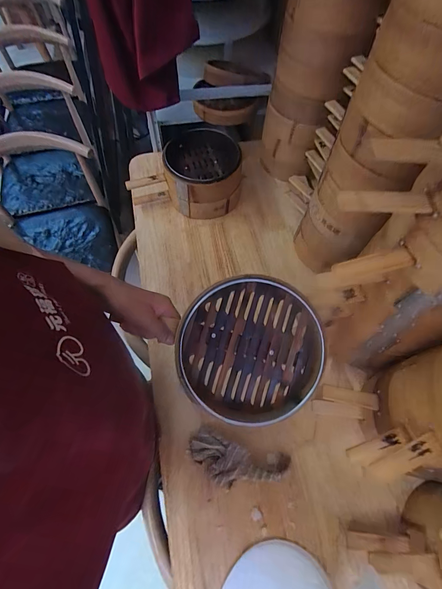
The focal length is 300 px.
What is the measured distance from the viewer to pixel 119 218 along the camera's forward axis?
4.741 ft

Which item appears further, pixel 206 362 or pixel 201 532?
pixel 201 532

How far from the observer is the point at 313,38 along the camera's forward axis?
0.563 m

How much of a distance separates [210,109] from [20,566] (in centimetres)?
95.6

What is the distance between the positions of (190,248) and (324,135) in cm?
39.6

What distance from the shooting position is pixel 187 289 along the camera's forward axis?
2.374 ft

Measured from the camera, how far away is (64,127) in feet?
4.499

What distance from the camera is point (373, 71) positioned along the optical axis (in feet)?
1.370

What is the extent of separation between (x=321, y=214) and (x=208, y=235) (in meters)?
0.287

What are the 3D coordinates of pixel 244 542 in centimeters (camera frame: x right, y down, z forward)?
(3.8, 40.8, 48.7)

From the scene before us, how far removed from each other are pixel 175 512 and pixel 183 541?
0.043 m

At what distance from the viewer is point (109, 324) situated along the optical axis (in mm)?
391

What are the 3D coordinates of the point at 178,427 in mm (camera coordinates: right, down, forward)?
(-82, 256, 570)

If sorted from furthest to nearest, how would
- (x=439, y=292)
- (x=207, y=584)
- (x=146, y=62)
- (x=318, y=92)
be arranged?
1. (x=318, y=92)
2. (x=146, y=62)
3. (x=207, y=584)
4. (x=439, y=292)

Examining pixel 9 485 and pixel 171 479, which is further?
pixel 171 479

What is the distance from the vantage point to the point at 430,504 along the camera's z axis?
479 millimetres

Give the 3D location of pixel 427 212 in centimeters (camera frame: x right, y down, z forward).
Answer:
(22.6, -9.0, 32.4)

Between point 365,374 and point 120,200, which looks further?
point 120,200

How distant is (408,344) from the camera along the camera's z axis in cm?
47.4

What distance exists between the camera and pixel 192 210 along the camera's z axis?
0.763 m

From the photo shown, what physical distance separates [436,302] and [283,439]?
35.8cm

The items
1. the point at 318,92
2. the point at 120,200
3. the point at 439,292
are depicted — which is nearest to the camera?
the point at 439,292

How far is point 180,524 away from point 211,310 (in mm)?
383
